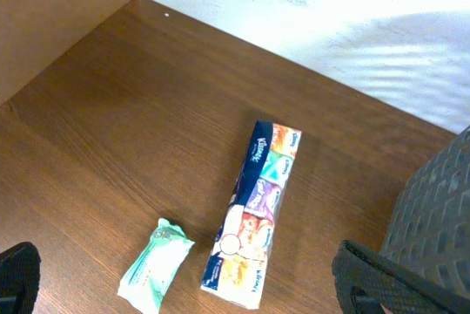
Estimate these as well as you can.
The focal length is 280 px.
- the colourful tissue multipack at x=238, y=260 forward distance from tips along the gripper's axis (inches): 7.6
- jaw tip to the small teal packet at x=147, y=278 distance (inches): 11.8
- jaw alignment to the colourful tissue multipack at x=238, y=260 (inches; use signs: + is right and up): (+2.1, -7.9)
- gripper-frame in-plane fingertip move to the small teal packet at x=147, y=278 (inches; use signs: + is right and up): (-2.5, -8.9)
